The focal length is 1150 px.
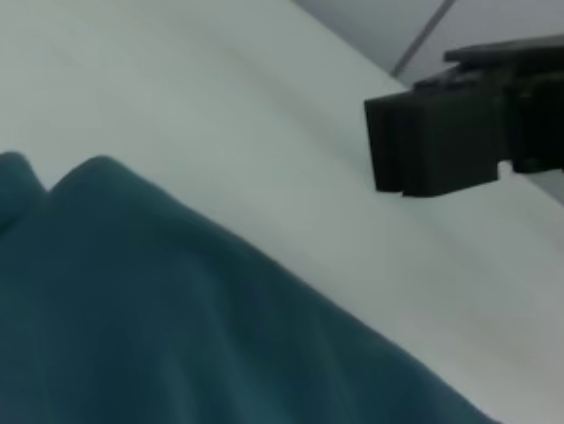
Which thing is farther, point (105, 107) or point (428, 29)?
point (428, 29)

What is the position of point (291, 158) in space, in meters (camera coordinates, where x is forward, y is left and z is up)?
(0.507, -0.004, 0.023)

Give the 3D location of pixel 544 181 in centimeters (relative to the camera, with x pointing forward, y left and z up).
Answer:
(75.7, -16.3, 2.0)

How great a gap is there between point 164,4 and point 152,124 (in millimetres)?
154

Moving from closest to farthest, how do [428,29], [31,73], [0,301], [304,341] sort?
[0,301] < [304,341] < [31,73] < [428,29]

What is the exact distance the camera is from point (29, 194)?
33.4 centimetres

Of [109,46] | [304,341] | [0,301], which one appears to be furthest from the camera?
[109,46]

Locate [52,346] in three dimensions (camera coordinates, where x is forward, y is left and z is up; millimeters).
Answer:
(282, 56, -33)

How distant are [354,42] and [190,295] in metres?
0.471

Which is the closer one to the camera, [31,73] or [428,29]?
[31,73]

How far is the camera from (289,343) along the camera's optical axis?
34.4 centimetres

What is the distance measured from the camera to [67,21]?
0.483 meters

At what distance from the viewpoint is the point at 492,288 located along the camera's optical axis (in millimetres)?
525

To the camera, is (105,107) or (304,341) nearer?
(304,341)

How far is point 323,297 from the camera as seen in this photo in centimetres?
37.1

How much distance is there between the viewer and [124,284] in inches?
12.68

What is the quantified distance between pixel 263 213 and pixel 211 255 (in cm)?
8.5

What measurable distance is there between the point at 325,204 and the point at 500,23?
1.005 feet

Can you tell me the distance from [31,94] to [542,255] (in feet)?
1.011

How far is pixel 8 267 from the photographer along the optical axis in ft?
0.977

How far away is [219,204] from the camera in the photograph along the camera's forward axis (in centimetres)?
42.0

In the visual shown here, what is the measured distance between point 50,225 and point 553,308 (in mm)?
296

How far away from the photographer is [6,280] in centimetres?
29.2
